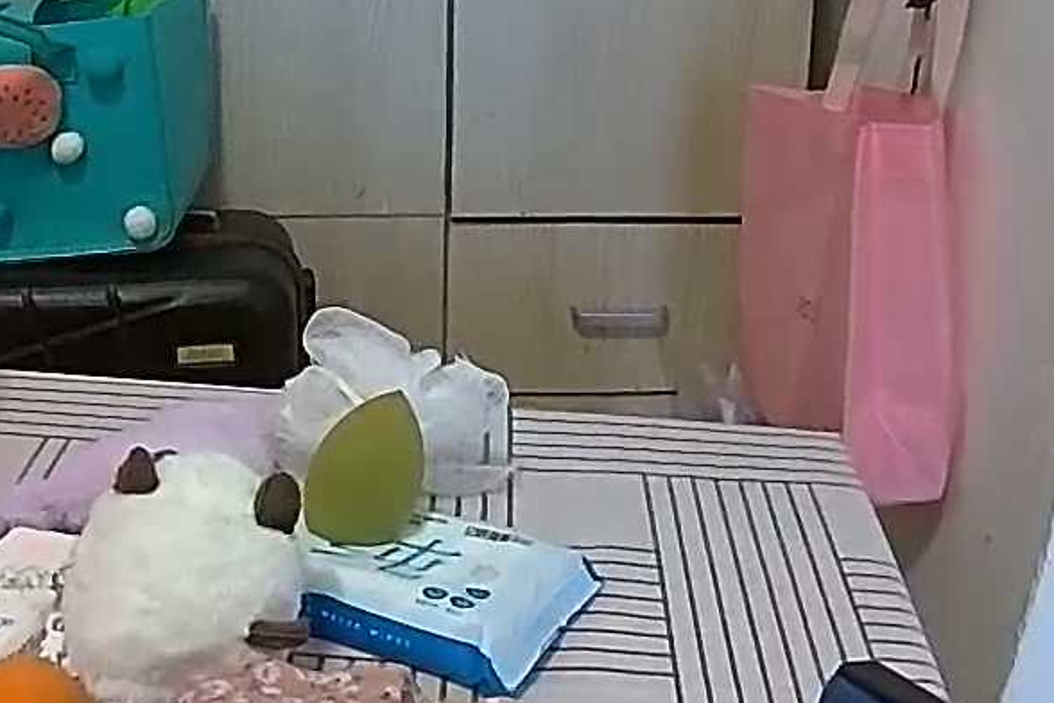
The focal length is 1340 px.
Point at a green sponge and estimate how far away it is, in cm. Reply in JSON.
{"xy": [366, 481], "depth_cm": 46.1}
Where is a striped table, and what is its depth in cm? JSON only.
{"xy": [716, 571], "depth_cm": 48.0}
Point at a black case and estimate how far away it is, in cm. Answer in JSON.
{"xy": [142, 302], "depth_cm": 108.7}
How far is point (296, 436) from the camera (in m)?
0.493
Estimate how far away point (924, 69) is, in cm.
86.7
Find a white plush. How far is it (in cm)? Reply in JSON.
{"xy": [181, 571], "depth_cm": 37.5}
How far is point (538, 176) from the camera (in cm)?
127.5
